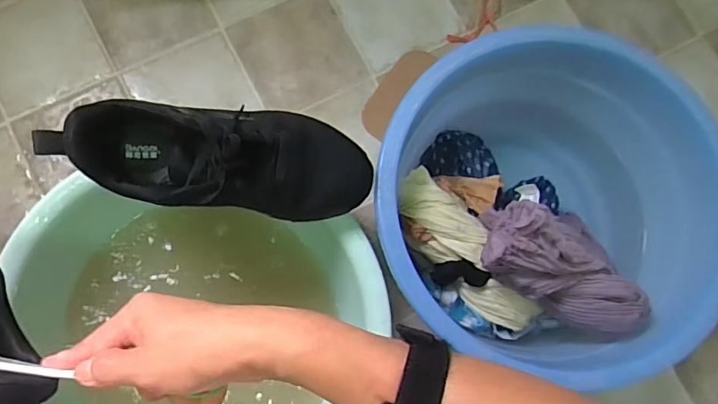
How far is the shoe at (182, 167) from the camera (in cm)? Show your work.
Edge pixels: (31, 135), (372, 176)
True span parallel to the image plane ≈ 31.6 cm
Span in the image = √((372 - 31)² + (176 - 135)²) = 343 px
Focal length ≈ 510 px
Distance = focal length · true span / span in the image = 510 · 31.6 / 343 = 47.0 cm
